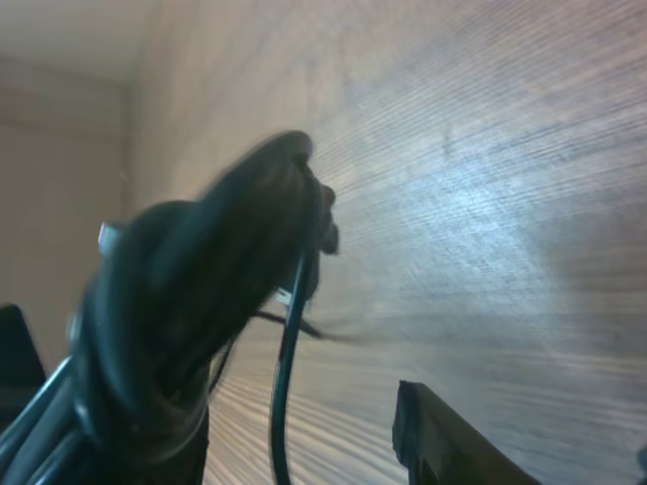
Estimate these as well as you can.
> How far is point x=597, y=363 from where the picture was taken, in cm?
The distance between the lens and point x=597, y=363 is 14.3 cm.
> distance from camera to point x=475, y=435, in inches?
In camera coordinates, point x=475, y=435 has a depth of 2.7 in.
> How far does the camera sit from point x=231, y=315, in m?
Point x=231, y=315 appears at a camera distance of 0.069 m.
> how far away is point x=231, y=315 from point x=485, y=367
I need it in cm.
The actual distance between point x=485, y=367 and point x=231, y=315 is close to 13.8 cm.
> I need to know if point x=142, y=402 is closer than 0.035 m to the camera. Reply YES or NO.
NO.
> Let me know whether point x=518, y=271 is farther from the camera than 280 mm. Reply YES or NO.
NO.
